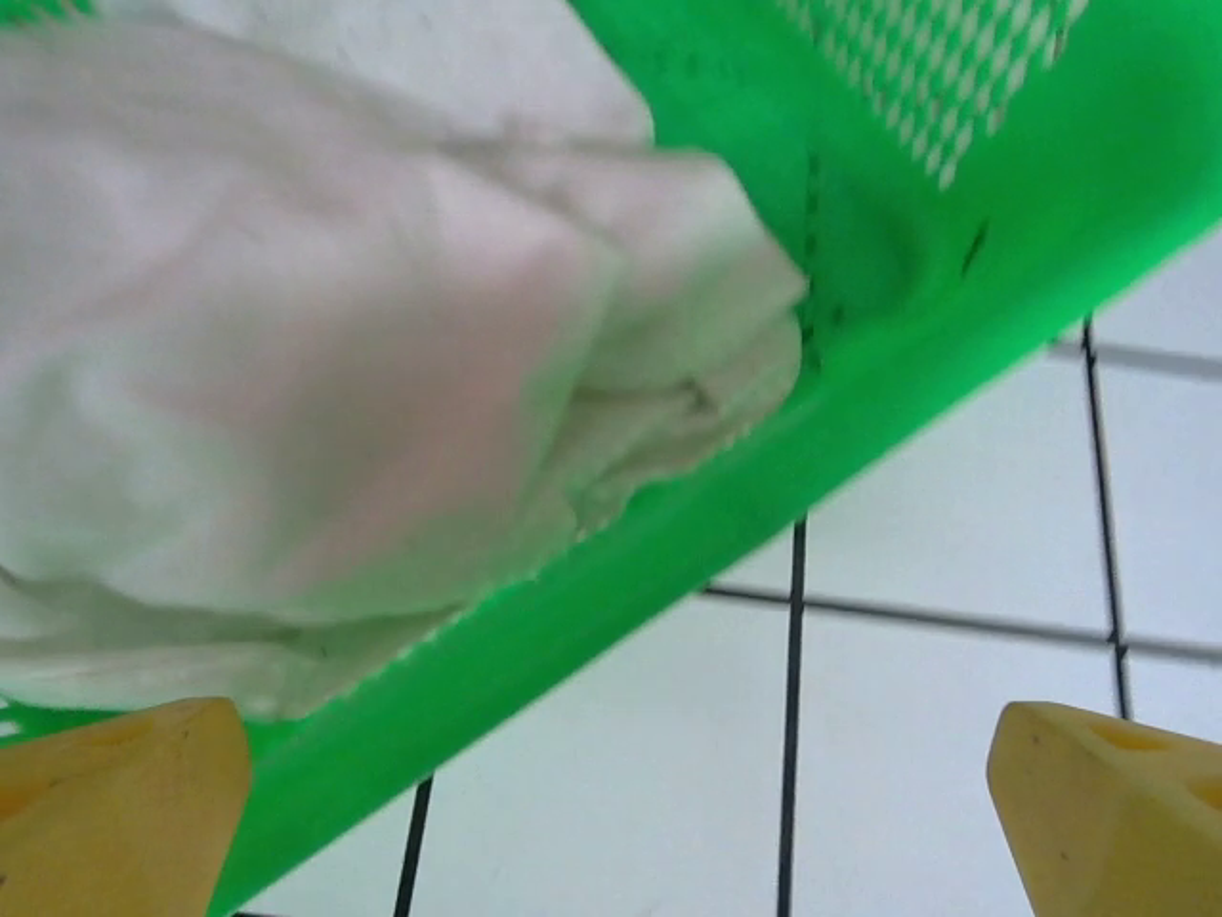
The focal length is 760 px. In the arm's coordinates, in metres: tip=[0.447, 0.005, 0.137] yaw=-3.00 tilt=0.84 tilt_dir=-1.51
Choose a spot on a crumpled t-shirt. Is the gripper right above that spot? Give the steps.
Crumpled t-shirt: pixel (287, 344)
Where the gripper would land: (576, 748)
Error right in the picture ≈ -0.065 m
Error up in the picture ≈ 0.079 m
Picture right, in the arm's axes = (cos(yaw), sin(yaw)) = (cos(-3.00), sin(-3.00)) = (-0.990, -0.141)
Picture up, in the arm's axes = (-sin(yaw), cos(yaw)) = (0.141, -0.990)
Move = error right × picture right + error up × picture up = -0.065 × (-0.990, -0.141) + 0.079 × (0.141, -0.990) = (0.075, -0.069) m
Target = tip + move = (0.447, 0.005) + (0.075, -0.069) = (0.522, -0.064) m
Distance to move = √(0.075² + (-0.069)²) = 0.102 m
Lined up (within 0.02 m)? 0.102 ≥ 0.02, so no
